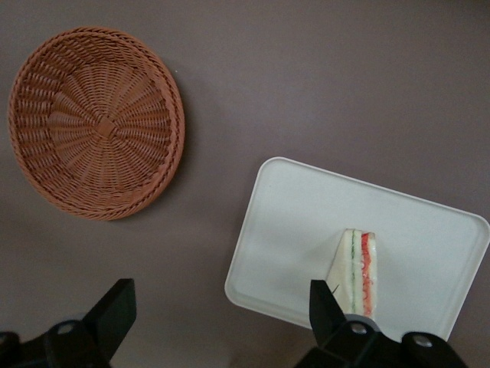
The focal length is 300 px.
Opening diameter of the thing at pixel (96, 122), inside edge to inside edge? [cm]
27.2 cm
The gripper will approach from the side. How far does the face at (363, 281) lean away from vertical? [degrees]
73°
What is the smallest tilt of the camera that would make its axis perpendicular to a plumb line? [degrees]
82°
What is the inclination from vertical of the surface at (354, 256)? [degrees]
52°
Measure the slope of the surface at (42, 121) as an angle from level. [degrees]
53°
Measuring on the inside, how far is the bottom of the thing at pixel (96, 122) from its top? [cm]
4.6 cm
